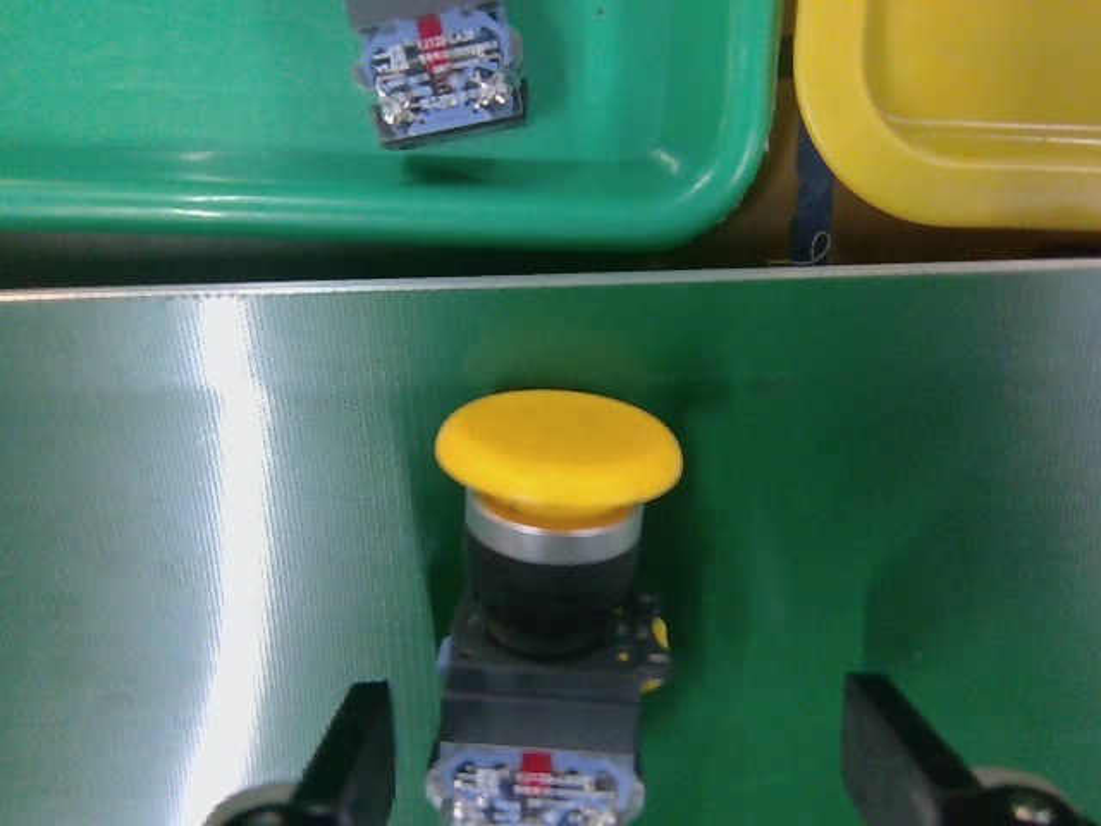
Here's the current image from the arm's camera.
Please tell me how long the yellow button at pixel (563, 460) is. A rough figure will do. roughly 4 cm
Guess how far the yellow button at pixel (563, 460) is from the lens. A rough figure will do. roughly 13 cm
